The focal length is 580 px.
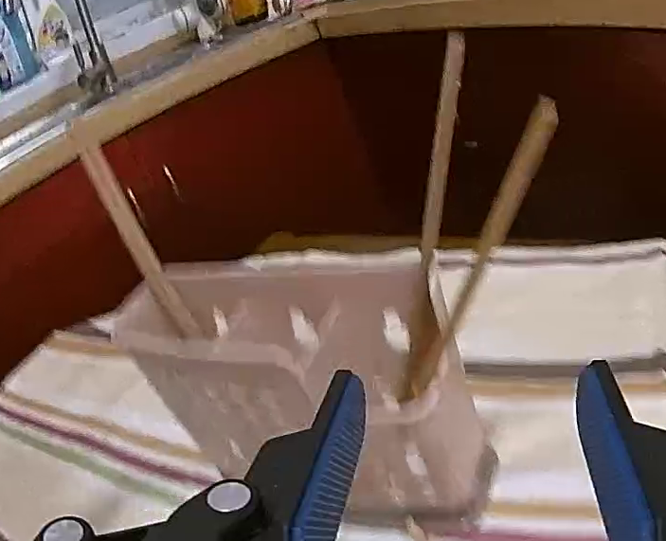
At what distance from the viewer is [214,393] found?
291 mm

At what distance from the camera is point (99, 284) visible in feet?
2.920

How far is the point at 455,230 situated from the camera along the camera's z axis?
3.105 ft

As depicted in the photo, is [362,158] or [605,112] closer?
[605,112]

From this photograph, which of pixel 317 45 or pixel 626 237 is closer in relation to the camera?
pixel 626 237

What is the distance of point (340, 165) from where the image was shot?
1.073 metres

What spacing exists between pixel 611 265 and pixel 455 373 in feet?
0.828

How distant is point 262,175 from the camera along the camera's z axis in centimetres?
99.6

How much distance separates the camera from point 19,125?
1220 mm

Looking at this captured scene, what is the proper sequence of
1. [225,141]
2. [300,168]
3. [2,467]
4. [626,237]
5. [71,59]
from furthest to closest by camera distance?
[71,59], [300,168], [225,141], [626,237], [2,467]

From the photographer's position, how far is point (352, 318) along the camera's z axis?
300 mm

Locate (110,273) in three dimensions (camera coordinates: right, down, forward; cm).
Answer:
(-36.4, 0.8, 89.5)

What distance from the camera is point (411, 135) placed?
921 millimetres

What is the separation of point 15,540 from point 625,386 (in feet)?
1.622

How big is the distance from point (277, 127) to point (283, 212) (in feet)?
0.497

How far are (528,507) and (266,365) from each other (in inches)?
6.48

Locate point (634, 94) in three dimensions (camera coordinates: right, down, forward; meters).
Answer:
(0.304, -0.183, 0.519)

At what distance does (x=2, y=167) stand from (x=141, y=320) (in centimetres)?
64.0

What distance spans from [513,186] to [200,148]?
80.2cm

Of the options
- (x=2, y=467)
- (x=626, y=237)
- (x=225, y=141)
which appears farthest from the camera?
(x=225, y=141)

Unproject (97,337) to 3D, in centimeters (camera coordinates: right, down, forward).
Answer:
(-28.2, 8.0, 64.6)

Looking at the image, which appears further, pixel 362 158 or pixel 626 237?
pixel 362 158

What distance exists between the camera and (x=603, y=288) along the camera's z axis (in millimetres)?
427
